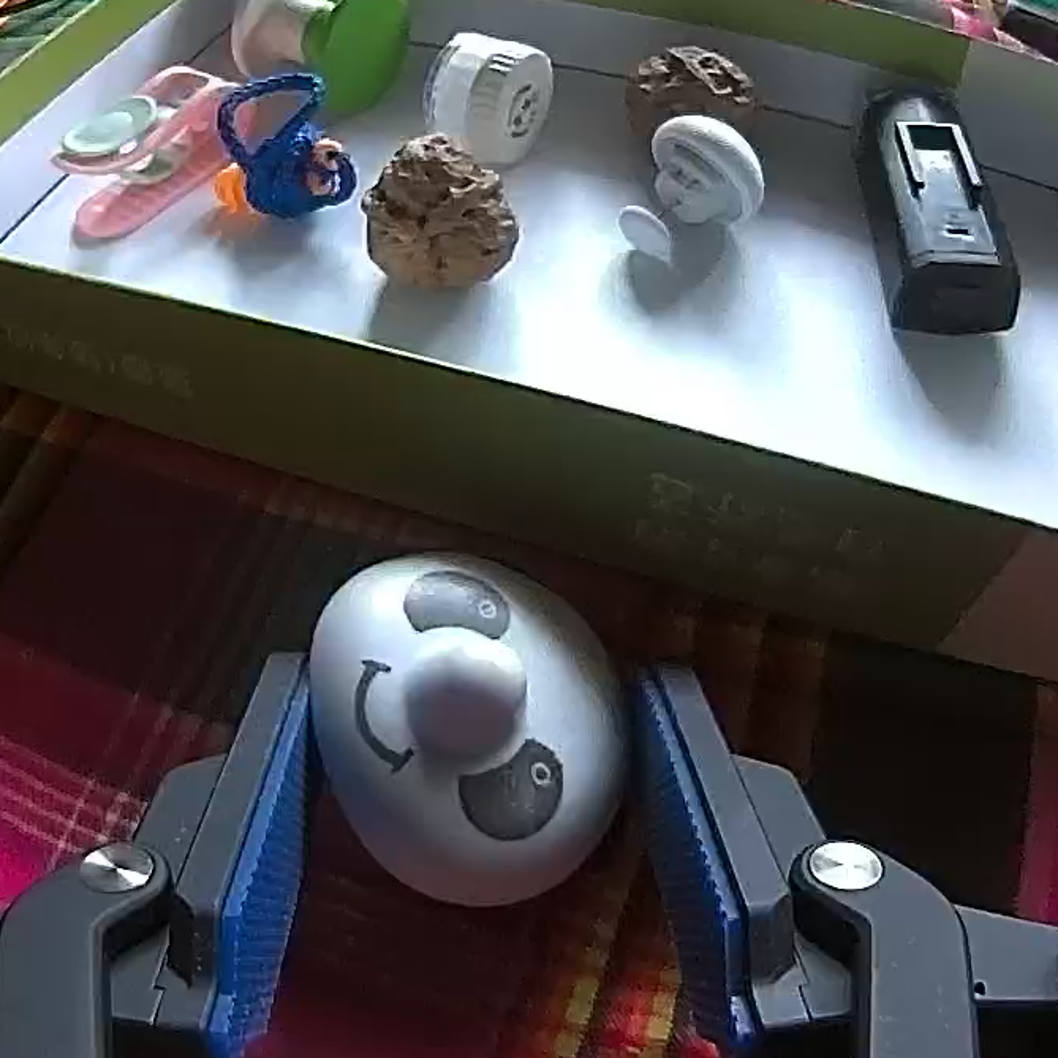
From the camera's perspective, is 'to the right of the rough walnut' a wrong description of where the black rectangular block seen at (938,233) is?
no

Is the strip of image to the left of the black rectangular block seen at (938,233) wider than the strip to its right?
yes

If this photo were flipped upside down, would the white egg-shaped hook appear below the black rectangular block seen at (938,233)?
no

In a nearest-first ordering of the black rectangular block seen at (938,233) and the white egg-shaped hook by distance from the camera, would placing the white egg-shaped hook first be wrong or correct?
correct

